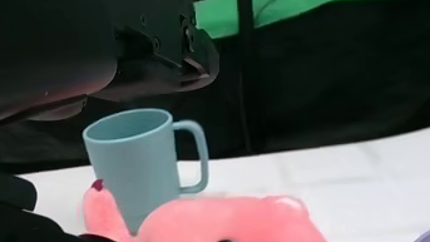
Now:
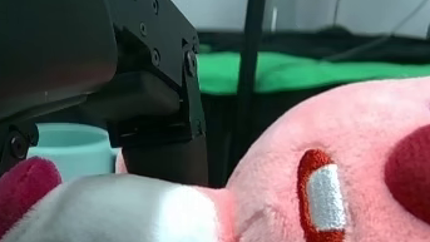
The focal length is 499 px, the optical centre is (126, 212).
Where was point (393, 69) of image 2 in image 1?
out of view
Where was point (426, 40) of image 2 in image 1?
out of view
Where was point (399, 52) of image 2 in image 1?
out of view
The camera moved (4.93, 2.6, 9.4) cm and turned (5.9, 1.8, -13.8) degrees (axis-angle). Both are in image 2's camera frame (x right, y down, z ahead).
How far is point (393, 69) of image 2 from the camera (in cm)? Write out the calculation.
Same point in image 1: out of view, so can't triangulate
Estimated depth: about 86.7 cm
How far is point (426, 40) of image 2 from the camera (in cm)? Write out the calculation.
Same point in image 1: out of view, so can't triangulate
Estimated depth: about 109.0 cm
